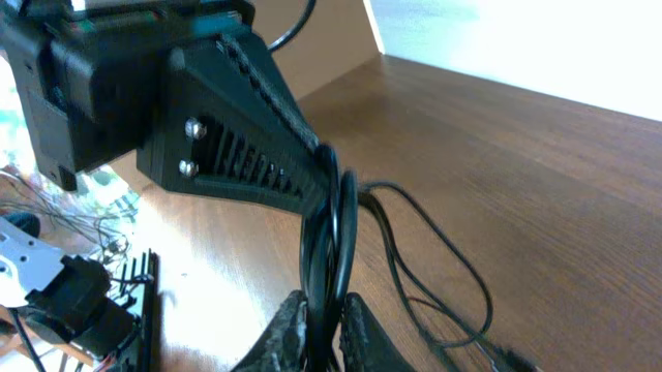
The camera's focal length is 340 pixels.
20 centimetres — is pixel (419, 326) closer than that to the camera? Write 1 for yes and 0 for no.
0
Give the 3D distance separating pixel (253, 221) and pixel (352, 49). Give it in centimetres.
63.1
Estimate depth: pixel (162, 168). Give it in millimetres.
136
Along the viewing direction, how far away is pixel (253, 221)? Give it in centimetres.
61.0
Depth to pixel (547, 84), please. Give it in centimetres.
56.1
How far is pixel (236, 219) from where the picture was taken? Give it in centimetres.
63.5
